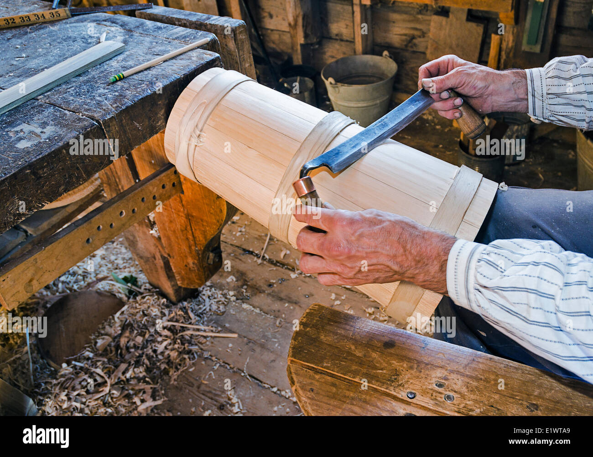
The metal bucket near (x=361, y=86) appears at a camera distance of 2.14 metres.
From where the picture was taken, the spot at (x=136, y=80) is about 1.20 metres away.
The 3D distance between the wooden bucket near (x=298, y=132) and the metal bucket near (x=361, y=86) comes to 1.09 metres.
Relative to the camera, the wooden bucket near (x=298, y=132) sits at a depth of 1.12 metres.
The camera is separated from the wooden dowel by 1.24 metres.
Seen from the camera, the bench leg lies at a depth of 1.50 metres.
The distance between the lens and the spot at (x=466, y=78) is 1.23 metres.
The distance separating the spot at (x=364, y=341) and the wooden dowel near (x=159, y=60) is roughly 0.67 metres.
